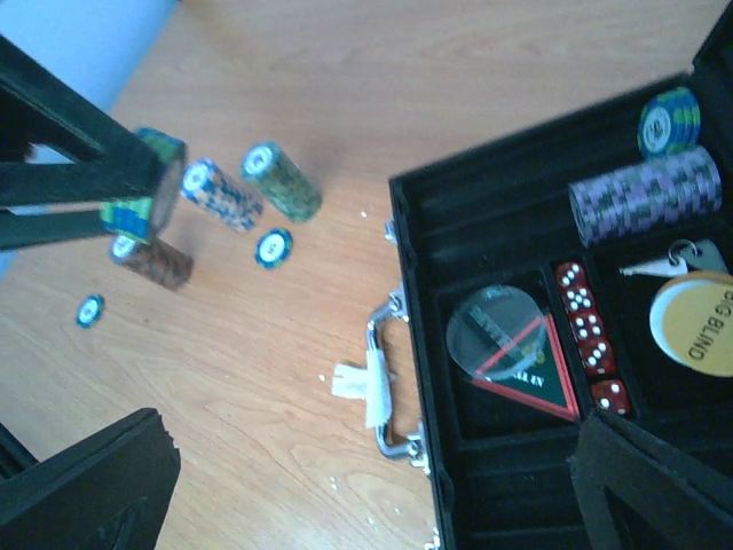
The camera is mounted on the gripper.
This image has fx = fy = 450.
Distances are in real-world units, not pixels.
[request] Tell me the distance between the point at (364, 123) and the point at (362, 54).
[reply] Roughly 9.7 centimetres.
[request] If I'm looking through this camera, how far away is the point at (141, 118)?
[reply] The depth is 62.5 centimetres.
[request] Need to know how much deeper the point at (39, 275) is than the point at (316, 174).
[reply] Just about 15.0 centimetres.
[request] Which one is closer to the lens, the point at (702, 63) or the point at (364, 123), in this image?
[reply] The point at (702, 63), by the look of it.
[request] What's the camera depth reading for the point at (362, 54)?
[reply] Somewhere near 46.9 centimetres.
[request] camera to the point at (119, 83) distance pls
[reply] Looks like 73.6 centimetres.
